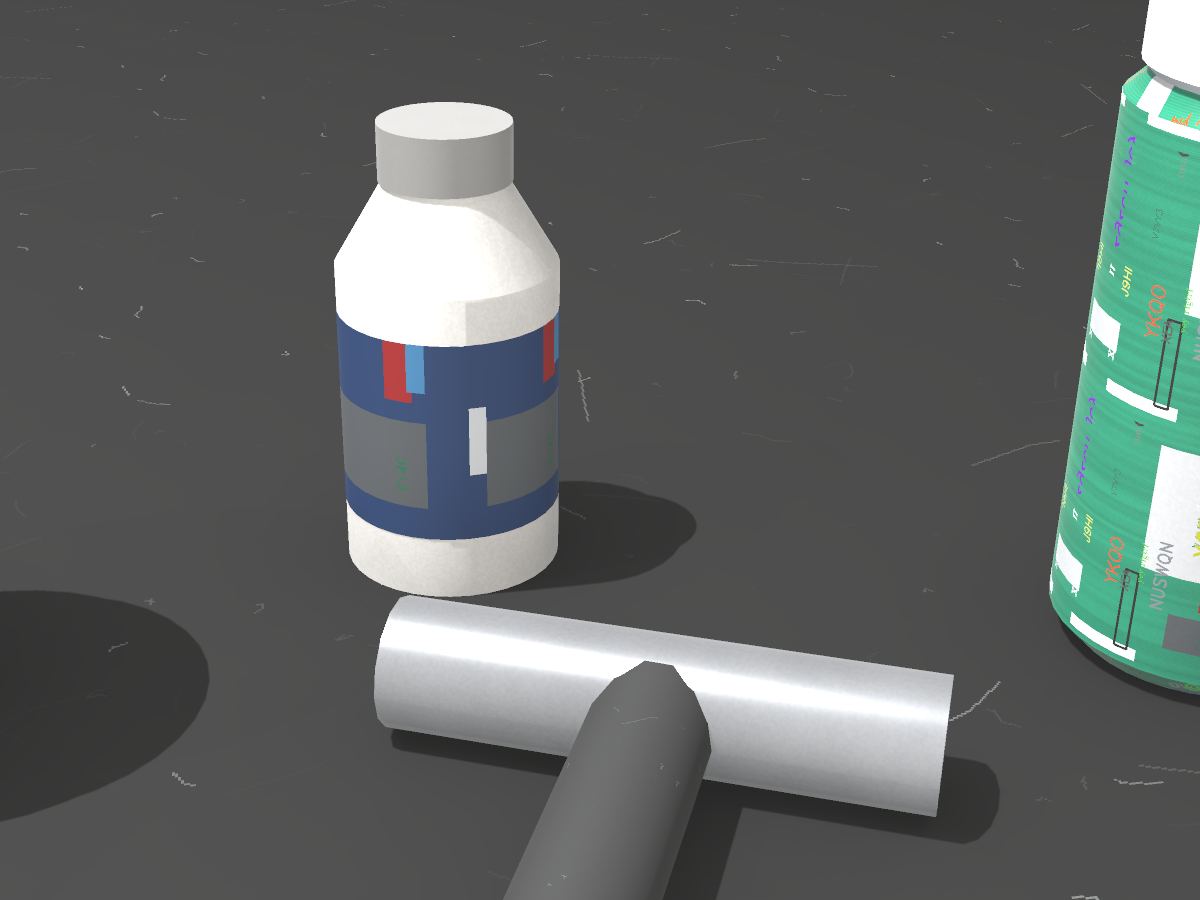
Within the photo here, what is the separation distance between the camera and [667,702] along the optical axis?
0.328m

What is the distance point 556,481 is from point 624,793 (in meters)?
0.128

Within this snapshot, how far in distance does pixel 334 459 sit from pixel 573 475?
6.4 cm

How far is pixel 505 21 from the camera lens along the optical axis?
0.941 metres

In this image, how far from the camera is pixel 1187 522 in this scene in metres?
0.356

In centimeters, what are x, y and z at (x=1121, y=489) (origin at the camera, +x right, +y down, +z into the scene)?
(10.7, 0.8, 36.5)

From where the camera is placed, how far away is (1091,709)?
1.219ft

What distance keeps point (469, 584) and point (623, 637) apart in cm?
7.2

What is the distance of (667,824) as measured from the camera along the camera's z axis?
0.997 feet

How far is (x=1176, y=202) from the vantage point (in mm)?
336

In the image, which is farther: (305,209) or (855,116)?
(855,116)

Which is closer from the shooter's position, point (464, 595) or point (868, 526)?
point (464, 595)

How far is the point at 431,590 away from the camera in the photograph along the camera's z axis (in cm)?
40.8

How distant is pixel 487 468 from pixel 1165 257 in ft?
0.494

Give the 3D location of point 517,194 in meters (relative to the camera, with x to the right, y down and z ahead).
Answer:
(-0.018, -0.056, 0.392)

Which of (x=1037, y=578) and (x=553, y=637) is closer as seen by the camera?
(x=553, y=637)

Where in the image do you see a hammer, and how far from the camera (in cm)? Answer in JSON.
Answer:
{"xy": [654, 729], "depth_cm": 32.0}

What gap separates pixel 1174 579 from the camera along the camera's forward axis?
0.362 metres
